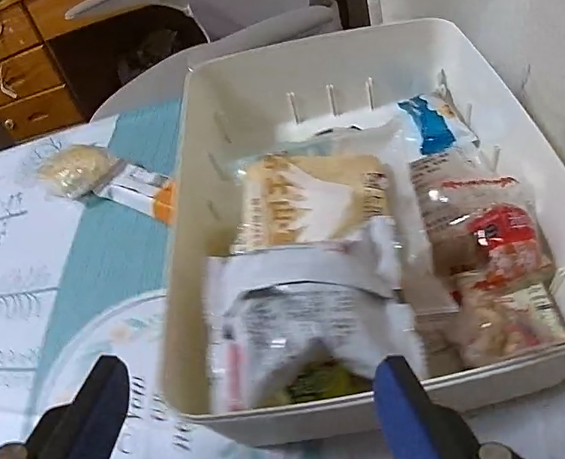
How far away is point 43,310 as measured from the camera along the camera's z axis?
1.216 feet

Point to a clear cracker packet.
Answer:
(76, 169)

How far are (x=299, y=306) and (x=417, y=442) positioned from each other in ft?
0.441

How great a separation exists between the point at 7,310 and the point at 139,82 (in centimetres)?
73.3

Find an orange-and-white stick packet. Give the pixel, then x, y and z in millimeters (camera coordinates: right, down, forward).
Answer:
(143, 190), at (-128, -37, 410)

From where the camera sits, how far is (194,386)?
228 millimetres

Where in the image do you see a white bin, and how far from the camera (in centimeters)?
(190, 206), 30.4 centimeters

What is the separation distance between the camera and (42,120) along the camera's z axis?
1364mm

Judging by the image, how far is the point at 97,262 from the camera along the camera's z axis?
393mm

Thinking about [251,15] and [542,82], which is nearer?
[542,82]

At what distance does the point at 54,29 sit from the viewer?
111.2 cm

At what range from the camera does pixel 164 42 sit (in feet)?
5.238

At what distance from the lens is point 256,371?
20.8cm

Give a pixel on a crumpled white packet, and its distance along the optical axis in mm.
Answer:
(310, 318), 212 mm

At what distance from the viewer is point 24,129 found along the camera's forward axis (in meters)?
1.384

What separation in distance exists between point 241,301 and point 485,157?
0.263 metres

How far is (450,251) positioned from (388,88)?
0.711 ft

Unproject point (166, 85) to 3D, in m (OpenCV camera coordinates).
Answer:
(-0.247, -0.312, 0.938)

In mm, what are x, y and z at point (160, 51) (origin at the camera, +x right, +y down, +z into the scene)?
(-444, -669, 1584)

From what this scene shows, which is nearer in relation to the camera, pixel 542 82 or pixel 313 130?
pixel 542 82

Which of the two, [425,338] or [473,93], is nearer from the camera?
[425,338]
